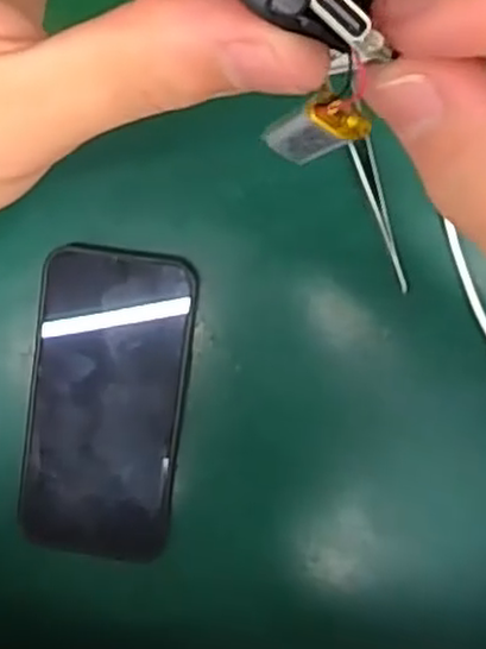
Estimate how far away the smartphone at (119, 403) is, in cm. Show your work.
Edges: (123, 249), (89, 554)
Actual size across the view ≈ 14.9 cm
Size in pixels = √((123 - 89)² + (554 - 249)²) = 307 px
Focal length ≈ 800 px
Distance = focal length · actual size / size in pixels = 800 · 14.9 / 307 = 38.8 cm
